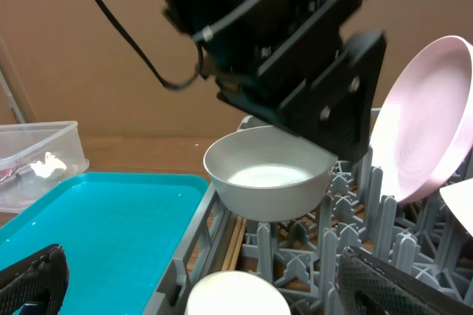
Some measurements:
[request] Left/right offset of the pink plate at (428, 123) with respect to the end effector in millimeters? Answer in a sentence.
[reply] For the fingers to line up with the pink plate, the hand should shift 245 millimeters to the right.
[request] I need the approach-axis distance from the fingertips to the teal tray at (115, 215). Report lengths in millimeters. Answer in a sentence.
[reply] Along the tool axis, the teal tray sits beyond the tool tip by 295 millimeters.
[request] Side offset from my fingertips to the teal tray in millimeters? Answer in a sentence.
[reply] Laterally, the teal tray lies away from the gripper tips by 138 millimeters to the left.
